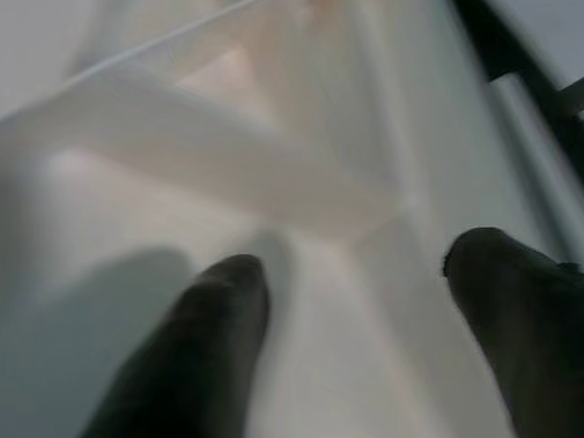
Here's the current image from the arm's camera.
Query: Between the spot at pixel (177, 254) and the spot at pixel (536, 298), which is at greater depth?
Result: the spot at pixel (177, 254)
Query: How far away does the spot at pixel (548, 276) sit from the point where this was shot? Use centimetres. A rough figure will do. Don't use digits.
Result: eight centimetres
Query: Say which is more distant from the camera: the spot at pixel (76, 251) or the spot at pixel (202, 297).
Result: the spot at pixel (76, 251)
